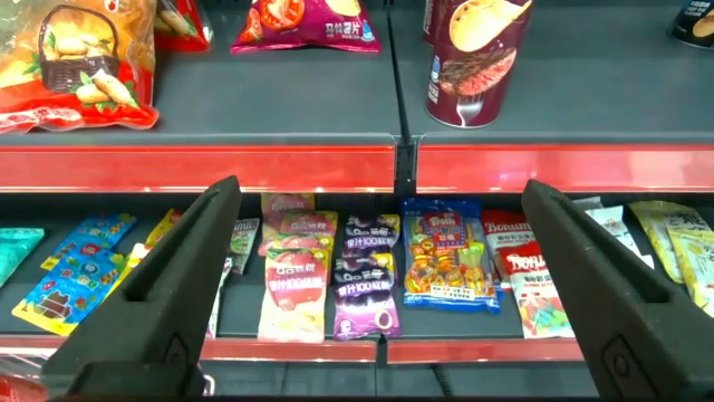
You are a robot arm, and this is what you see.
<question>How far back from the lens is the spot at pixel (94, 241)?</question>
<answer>72.9cm</answer>
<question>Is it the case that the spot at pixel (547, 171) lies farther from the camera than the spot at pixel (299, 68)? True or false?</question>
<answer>false</answer>
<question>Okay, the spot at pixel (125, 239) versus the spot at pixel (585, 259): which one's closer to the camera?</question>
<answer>the spot at pixel (585, 259)</answer>
